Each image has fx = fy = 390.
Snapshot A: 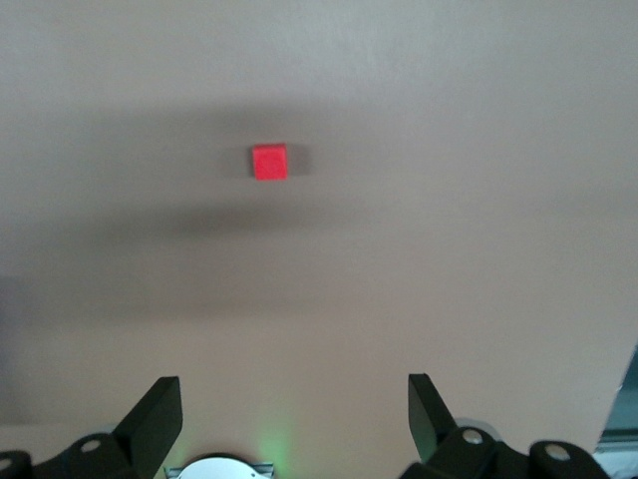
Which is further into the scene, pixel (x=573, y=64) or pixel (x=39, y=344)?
Pixel (x=39, y=344).

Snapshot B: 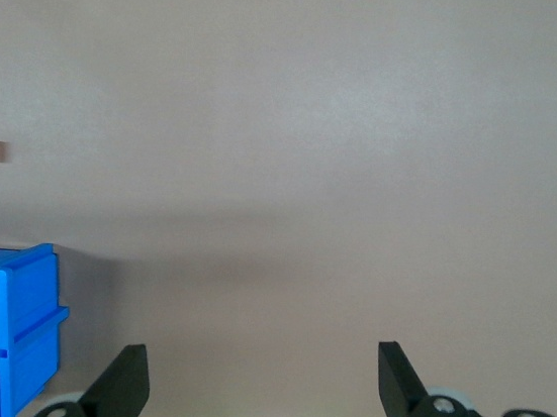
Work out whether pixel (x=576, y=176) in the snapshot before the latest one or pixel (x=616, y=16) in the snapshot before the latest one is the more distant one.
Pixel (x=576, y=176) in the snapshot before the latest one.

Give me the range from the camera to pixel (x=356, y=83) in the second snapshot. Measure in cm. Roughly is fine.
63cm.

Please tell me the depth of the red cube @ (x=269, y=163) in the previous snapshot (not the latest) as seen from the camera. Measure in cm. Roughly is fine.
43cm.

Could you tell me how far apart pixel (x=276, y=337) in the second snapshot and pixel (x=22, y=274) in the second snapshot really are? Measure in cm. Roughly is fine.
42cm.

